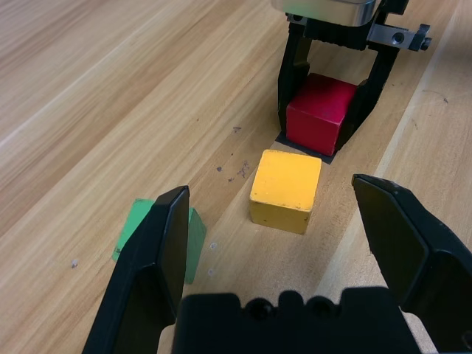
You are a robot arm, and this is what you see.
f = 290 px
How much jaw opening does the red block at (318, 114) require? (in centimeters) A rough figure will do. 4 cm
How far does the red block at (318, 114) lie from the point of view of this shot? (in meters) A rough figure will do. 0.21 m
